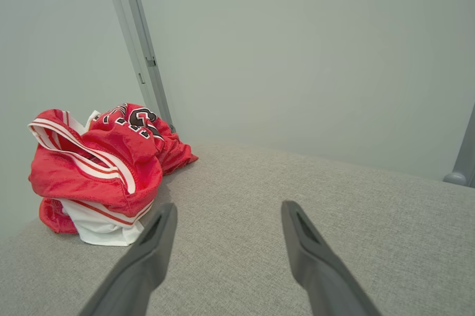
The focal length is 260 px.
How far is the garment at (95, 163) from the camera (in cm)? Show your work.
Physical span: about 21.8 cm
Edges: (48, 226), (139, 106)
Span in the image = sqrt((139 - 48)^2 + (226 - 106)^2) = 151 px
Distance from the camera = focal length * physical span / span in the image = 260 * 21.8 / 151 = 37.5 cm
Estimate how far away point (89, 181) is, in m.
0.307
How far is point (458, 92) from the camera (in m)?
0.466
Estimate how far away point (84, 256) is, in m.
0.298
